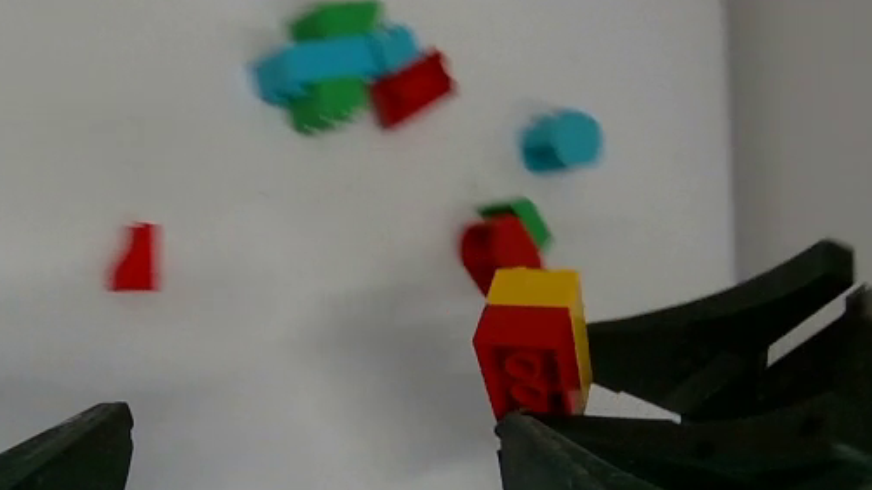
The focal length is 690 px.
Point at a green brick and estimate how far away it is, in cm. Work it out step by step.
Pixel: (336, 19)
Opposite edges: (288, 25), (383, 13)
Apparent size = sqrt((383 - 288)^2 + (25 - 13)^2) = 96 px
Real size: about 5.4 cm
Depth = focal length * real size / apparent size = 690 * 5.4 / 96 = 38.8 cm
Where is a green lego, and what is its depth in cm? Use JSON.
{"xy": [521, 207], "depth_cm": 46.6}
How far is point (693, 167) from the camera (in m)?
0.687
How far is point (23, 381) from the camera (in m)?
0.298
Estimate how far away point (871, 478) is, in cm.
20.2
